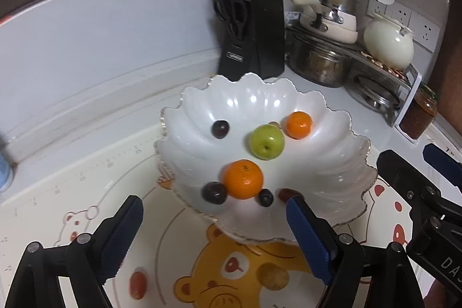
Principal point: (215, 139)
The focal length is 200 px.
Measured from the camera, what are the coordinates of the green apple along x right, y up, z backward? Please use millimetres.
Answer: (67, 4, -254)
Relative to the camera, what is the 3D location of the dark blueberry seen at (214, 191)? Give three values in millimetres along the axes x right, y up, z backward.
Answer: (-1, -52, -212)
